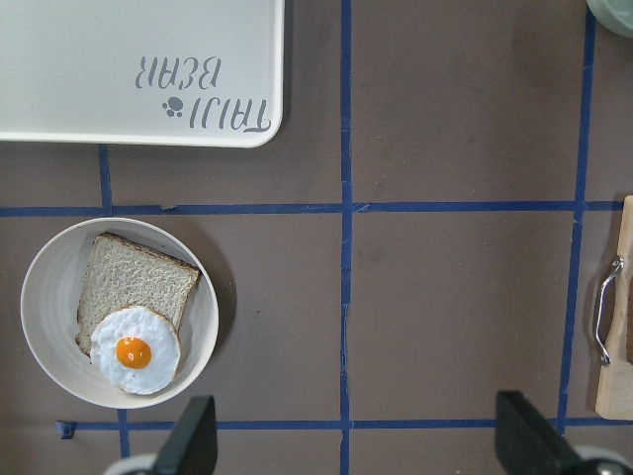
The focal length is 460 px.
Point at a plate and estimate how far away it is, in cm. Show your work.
Position in the image: (53, 281)
Edges: (21, 313), (218, 313)
Span in pixels = 218 - 21 = 197 px
True span: about 19.7 cm
Depth = focal length * true span / span in pixels = 460 * 19.7 / 197 = 46.0 cm
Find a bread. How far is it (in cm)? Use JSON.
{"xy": [129, 272], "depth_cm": 45.7}
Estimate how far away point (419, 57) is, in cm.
44.6
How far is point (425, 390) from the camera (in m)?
0.497
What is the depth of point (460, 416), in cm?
50.1
